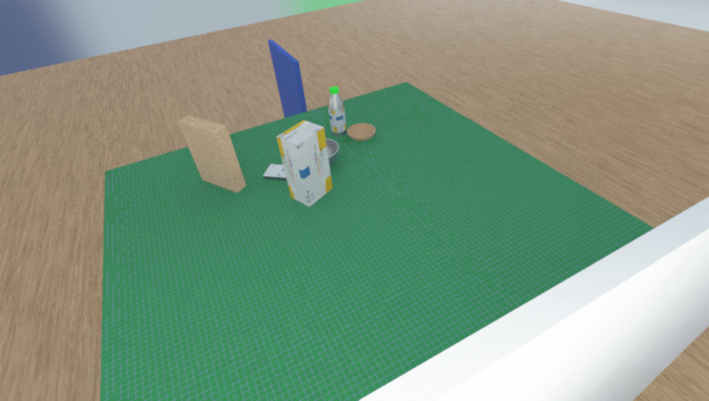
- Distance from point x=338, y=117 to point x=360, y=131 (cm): 10.1 centimeters
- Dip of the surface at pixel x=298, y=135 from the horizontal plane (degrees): 0 degrees
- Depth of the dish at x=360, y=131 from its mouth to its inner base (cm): 1.8 centimeters
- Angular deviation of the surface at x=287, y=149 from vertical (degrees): 0 degrees
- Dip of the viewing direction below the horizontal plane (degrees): 40 degrees
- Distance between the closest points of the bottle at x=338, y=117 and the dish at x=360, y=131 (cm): 0.9 centimeters
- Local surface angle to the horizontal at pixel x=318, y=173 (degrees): 90 degrees
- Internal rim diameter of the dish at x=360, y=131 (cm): 8.8 centimeters
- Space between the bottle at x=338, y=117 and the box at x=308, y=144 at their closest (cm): 24.6 centimeters
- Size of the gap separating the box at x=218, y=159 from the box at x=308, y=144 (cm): 15.8 centimeters
